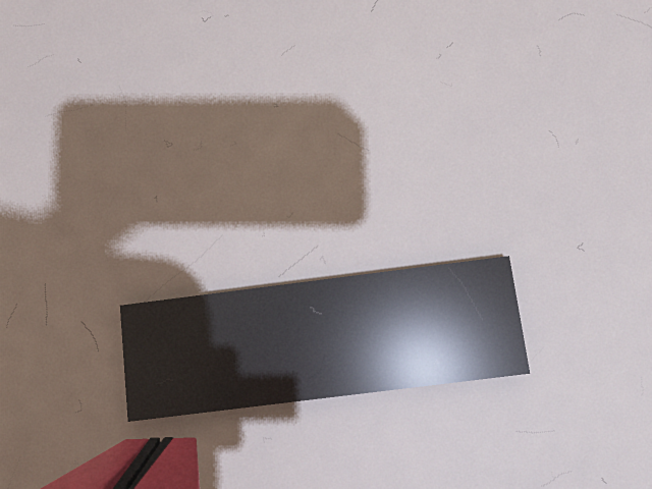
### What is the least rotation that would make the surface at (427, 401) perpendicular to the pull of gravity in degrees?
Approx. 0 degrees

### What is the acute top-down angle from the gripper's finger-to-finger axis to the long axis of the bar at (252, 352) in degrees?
Approx. 6 degrees

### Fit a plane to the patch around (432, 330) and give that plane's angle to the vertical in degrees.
Approx. 90 degrees

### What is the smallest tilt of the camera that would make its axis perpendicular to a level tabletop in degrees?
Approx. 6 degrees

